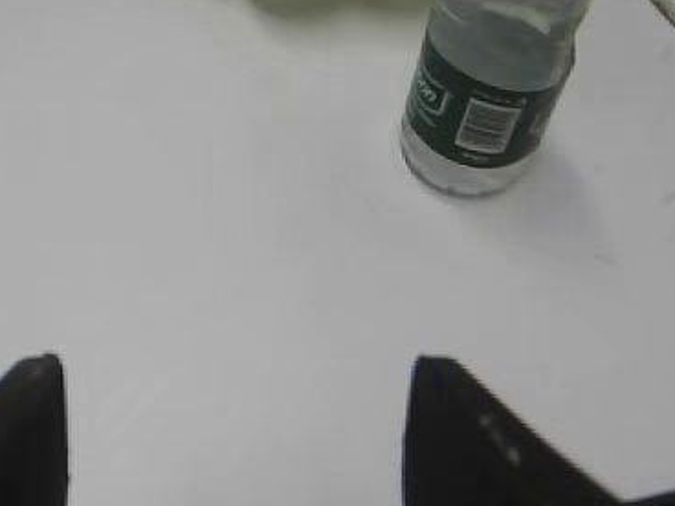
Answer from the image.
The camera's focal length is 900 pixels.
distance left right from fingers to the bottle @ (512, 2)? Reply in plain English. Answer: The lateral shift required before the jaws line up with the bottle @ (512, 2) is 0.104 meters right.
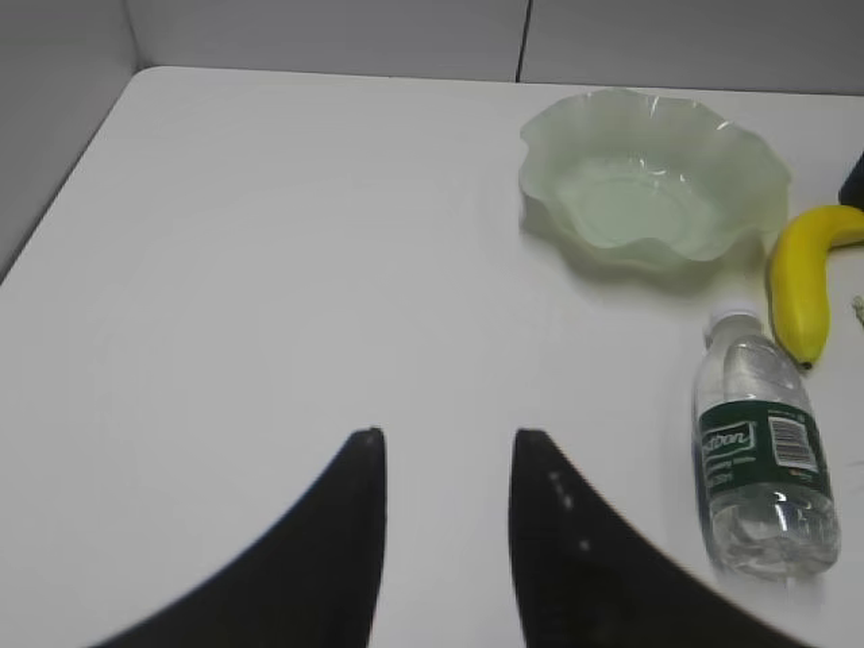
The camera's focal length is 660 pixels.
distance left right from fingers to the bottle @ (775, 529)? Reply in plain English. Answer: The lateral shift required before the jaws line up with the bottle @ (775, 529) is 0.164 meters right.
